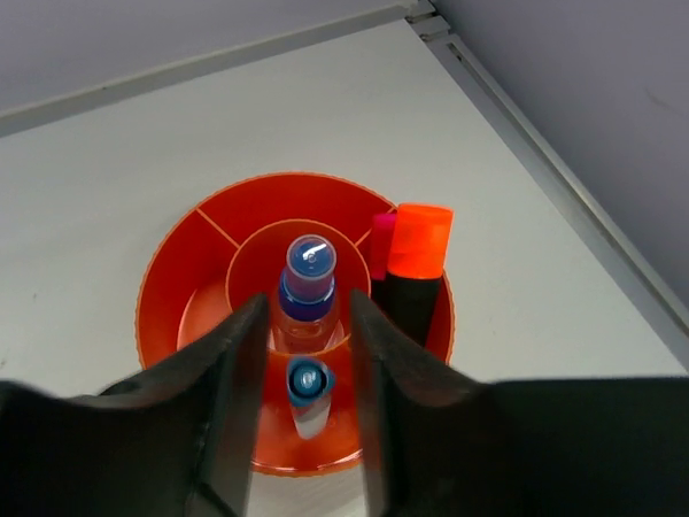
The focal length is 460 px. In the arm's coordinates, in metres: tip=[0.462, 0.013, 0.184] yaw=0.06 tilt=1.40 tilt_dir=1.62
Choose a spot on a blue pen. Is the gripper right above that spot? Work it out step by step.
Blue pen: pixel (310, 379)
Going straight down, the gripper lands at: (307, 337)
Offset right in the picture ≈ 0.002 m
Offset up in the picture ≈ -0.020 m
Picture right, in the arm's axes = (cos(yaw), sin(yaw)) = (cos(0.06), sin(0.06)) = (0.998, 0.060)
Picture up, in the arm's axes = (-sin(yaw), cos(yaw)) = (-0.060, 0.998)
Move = offset right · picture right + offset up · picture up = 0.002 · (0.998, 0.060) + (-0.020) · (-0.060, 0.998) = (0.003, -0.020) m
Goal = tip + move = (0.462, 0.013) + (0.003, -0.020) = (0.465, -0.007) m
Length of the move = √(0.003² + (-0.020)²) = 0.02022 m
Lined up (within 0.02 m)? 0.02022 ≥ 0.02, so no
